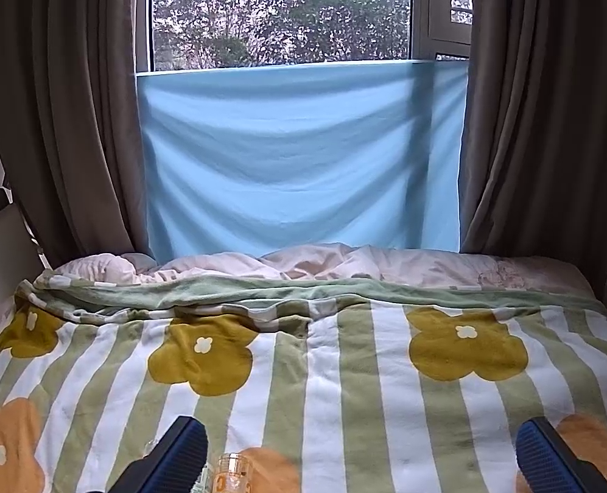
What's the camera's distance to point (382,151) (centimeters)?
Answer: 112 cm
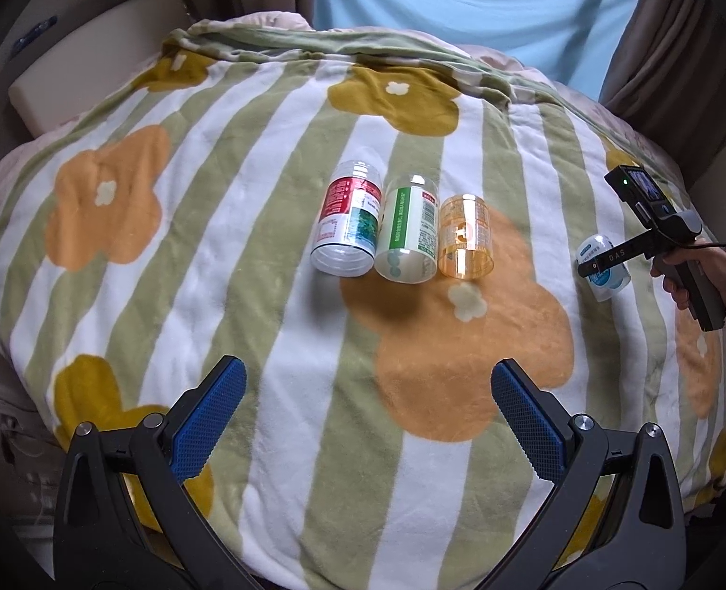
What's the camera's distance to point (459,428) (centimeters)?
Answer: 25 cm
